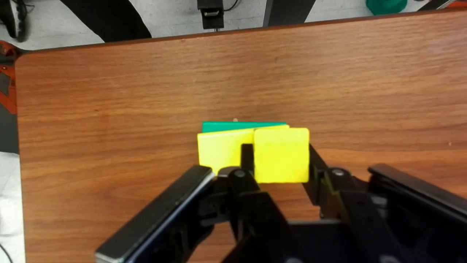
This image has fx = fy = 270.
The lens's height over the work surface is 9.0 in.
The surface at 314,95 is 0.0 in above the work surface.
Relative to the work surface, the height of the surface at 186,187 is 4.8 in.
